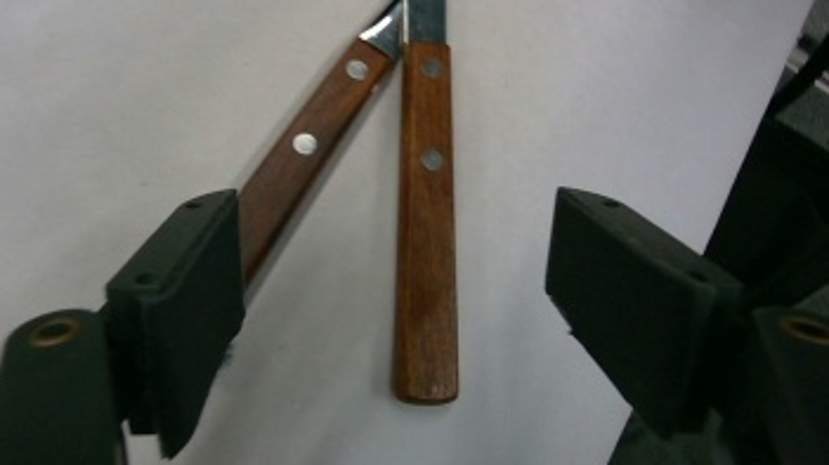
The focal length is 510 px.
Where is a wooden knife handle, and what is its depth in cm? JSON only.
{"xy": [428, 291], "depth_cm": 13.0}
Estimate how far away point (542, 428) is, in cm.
13.6
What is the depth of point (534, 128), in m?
0.159
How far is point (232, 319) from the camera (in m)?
0.090
